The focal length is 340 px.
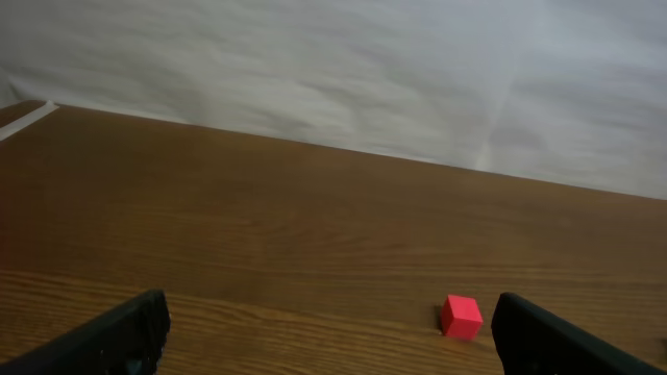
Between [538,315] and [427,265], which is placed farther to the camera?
[427,265]

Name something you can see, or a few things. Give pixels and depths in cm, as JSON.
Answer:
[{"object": "pink-red cube", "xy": [462, 315], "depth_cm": 29.6}]

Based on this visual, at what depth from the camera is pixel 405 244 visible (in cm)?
41.7

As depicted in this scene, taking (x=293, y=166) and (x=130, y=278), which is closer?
(x=130, y=278)

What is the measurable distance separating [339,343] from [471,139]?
47.8 cm

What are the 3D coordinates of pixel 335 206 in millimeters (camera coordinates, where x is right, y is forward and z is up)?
(13, 469, -25)

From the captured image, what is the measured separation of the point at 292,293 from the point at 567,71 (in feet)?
1.86

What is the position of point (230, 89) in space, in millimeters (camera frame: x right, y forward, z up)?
(-171, 605, 178)

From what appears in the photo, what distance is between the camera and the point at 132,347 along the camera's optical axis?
0.277ft

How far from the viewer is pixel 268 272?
34.4 cm

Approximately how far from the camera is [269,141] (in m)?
0.63

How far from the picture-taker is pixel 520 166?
0.64 meters

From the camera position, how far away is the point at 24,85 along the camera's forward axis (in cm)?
62.2

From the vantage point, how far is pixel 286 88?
1.965ft

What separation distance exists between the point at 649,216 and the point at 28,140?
1.03m

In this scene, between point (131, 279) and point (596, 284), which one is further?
point (596, 284)

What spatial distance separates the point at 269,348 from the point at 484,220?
363 millimetres

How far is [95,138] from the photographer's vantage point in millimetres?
545
